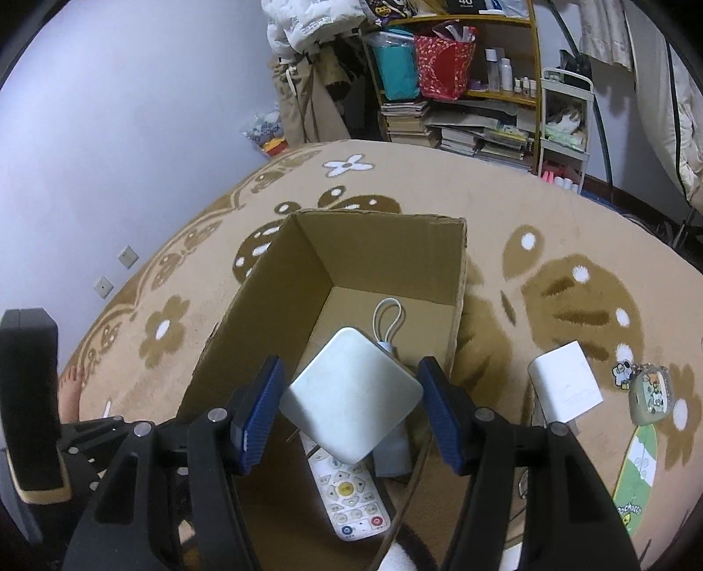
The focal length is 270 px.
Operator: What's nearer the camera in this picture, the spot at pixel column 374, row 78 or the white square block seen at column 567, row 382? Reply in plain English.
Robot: The white square block seen at column 567, row 382, I think.
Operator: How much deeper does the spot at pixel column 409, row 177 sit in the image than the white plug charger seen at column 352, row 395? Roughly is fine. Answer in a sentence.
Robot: The spot at pixel column 409, row 177 is farther by 0.29 m.
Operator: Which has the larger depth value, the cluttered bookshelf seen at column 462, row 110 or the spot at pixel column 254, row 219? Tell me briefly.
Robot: The cluttered bookshelf seen at column 462, row 110.
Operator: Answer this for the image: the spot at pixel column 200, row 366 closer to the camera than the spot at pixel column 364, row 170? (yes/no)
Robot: Yes.
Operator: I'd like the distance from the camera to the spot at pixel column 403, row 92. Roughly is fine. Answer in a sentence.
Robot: The spot at pixel column 403, row 92 sits about 0.84 m away.
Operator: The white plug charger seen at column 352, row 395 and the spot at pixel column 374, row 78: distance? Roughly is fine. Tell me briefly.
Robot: ~1.21 m
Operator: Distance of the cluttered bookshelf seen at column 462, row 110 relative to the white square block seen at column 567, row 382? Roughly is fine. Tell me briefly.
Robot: Looks like 1.11 m.
